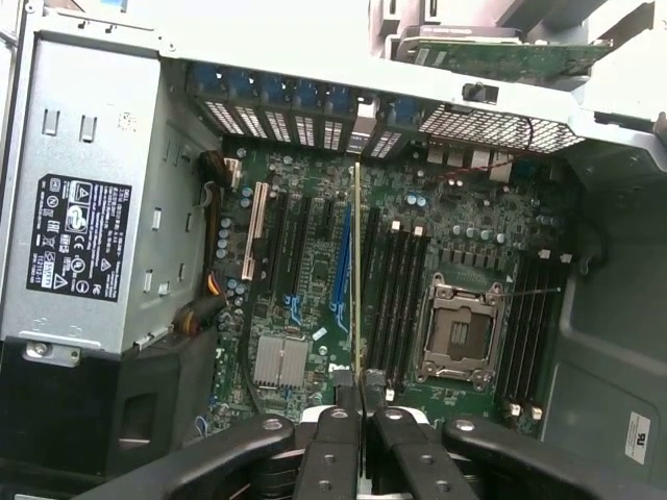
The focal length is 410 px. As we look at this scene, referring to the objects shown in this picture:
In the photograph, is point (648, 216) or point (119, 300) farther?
point (648, 216)

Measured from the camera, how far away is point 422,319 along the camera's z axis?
0.373 metres

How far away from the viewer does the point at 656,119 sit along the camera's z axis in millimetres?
238

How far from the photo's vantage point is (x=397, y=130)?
0.268m

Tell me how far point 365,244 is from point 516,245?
139mm

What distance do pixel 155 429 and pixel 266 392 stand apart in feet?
0.447

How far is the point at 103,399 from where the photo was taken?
0.225 metres

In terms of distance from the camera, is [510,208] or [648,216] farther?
[510,208]

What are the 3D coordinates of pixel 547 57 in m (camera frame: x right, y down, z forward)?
(0.170, -0.156, 0.321)

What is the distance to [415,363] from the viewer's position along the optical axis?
1.232 ft

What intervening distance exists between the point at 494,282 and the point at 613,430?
0.142 m

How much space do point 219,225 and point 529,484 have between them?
321mm

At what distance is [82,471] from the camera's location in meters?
0.227

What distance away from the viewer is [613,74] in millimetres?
388

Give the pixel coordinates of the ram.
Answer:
(357, 270)

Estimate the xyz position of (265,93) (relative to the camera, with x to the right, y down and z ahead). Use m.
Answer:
(-0.042, -0.101, 0.255)

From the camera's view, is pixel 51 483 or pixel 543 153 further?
pixel 543 153

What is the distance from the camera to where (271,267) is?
36.2cm
